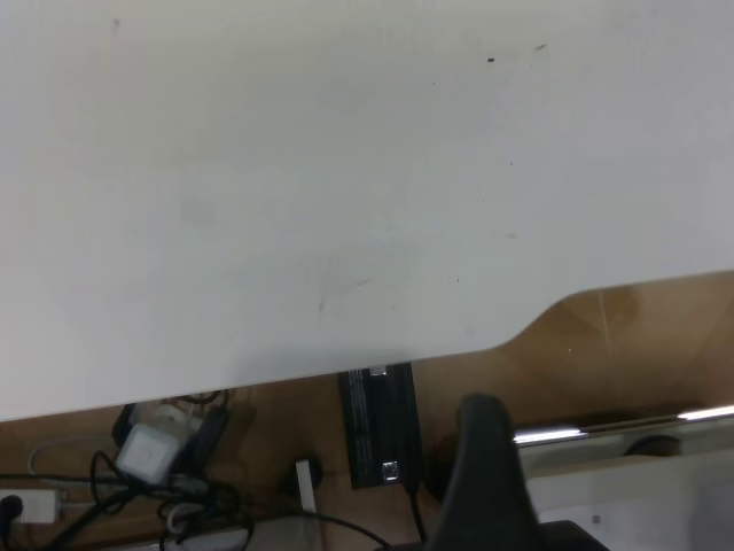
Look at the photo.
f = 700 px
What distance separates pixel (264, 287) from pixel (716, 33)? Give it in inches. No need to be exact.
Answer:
around 12 in
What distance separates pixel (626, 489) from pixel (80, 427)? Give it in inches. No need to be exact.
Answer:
around 32 in
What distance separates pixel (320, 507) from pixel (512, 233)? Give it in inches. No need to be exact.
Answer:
around 33 in
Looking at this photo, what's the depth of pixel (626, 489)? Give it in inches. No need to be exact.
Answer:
around 35 in
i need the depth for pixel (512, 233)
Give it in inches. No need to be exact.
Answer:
around 15 in
